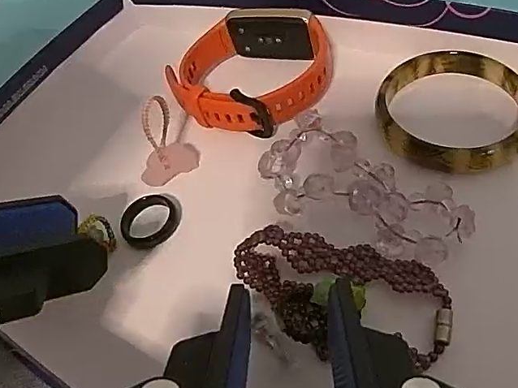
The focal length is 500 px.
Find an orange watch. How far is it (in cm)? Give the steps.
Location: (249, 33)
Opposite edges: (196, 120), (318, 20)
Size in the image = √((318 − 196)² + (120 − 20)²) = 158 px
Actual size ≈ 6.7 cm
Distance from the camera = focal length × actual size ÷ size in the image = 500 × 6.7 ÷ 158 = 21.2 cm
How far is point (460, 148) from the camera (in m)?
0.159
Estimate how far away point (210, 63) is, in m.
0.228
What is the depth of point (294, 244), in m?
0.155
